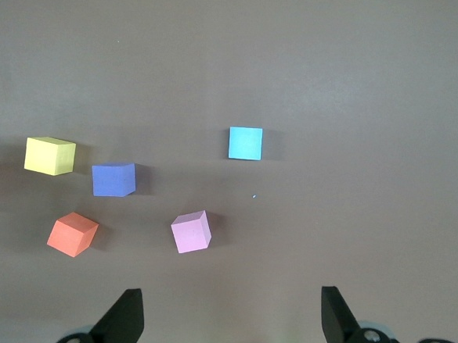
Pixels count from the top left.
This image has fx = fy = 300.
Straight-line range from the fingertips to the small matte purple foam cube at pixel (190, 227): 439 millimetres.
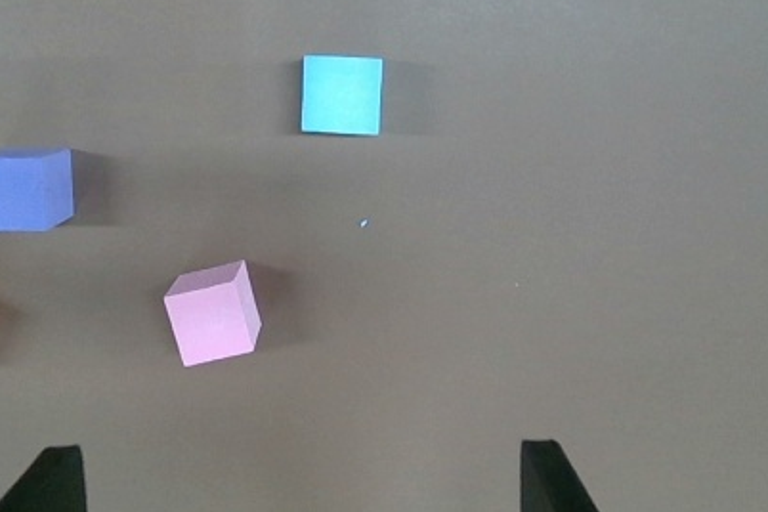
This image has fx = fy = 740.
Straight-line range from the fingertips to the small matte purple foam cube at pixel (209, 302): 440 millimetres.
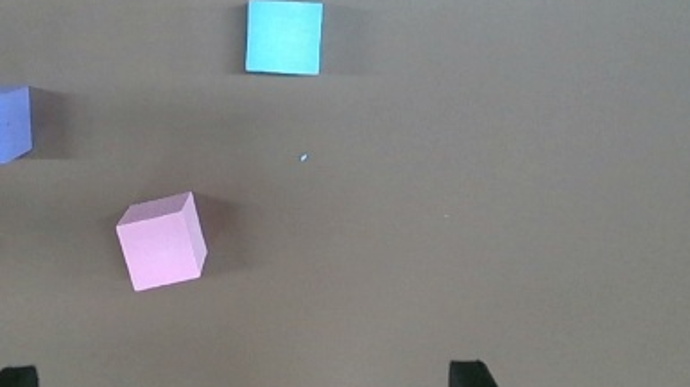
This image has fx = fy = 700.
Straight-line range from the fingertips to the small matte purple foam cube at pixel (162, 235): 440 millimetres.
